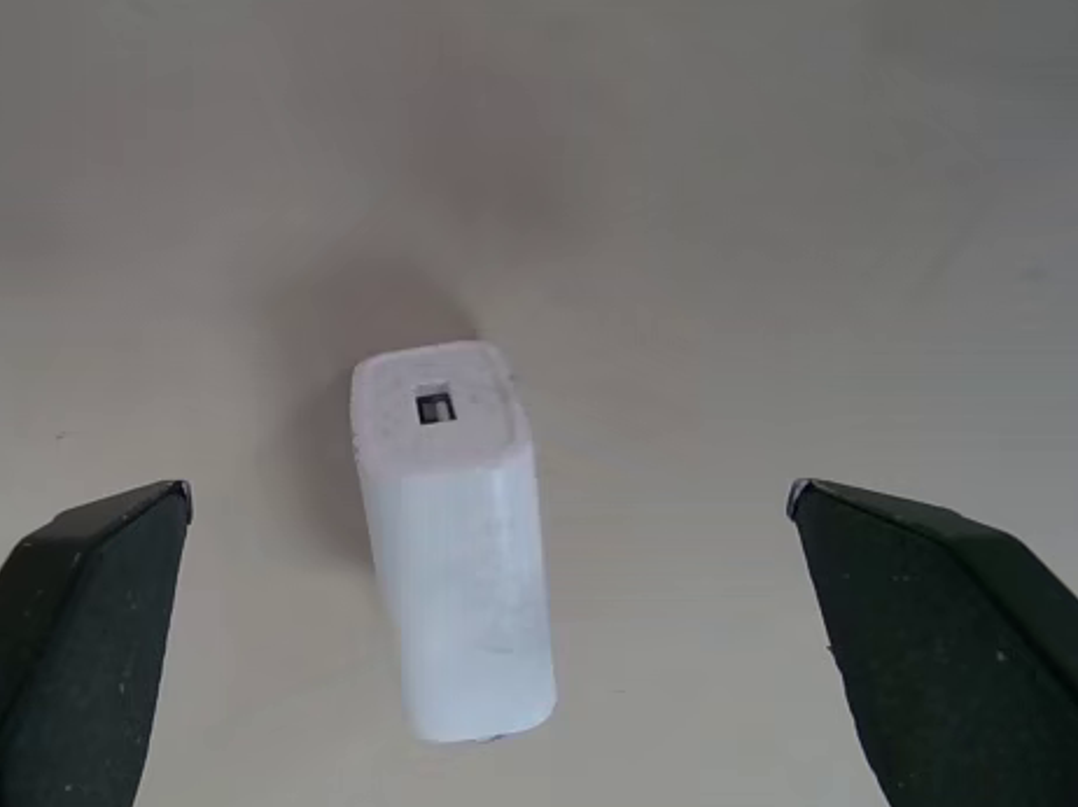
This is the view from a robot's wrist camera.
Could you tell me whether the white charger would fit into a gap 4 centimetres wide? Yes.
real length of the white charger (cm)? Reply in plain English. Lengthwise, the white charger comes in at around 5.8 centimetres.
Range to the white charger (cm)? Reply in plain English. The camera sees the white charger at a depth of 11.8 centimetres.
